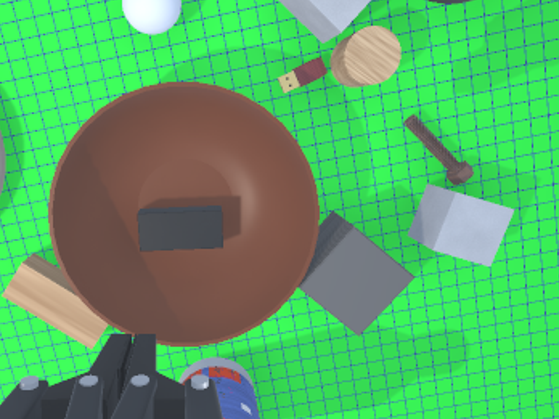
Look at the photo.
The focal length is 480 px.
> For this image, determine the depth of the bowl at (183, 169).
35.6 cm
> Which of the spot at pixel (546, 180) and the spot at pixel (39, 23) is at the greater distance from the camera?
the spot at pixel (546, 180)
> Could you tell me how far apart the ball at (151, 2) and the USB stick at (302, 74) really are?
11.6 cm
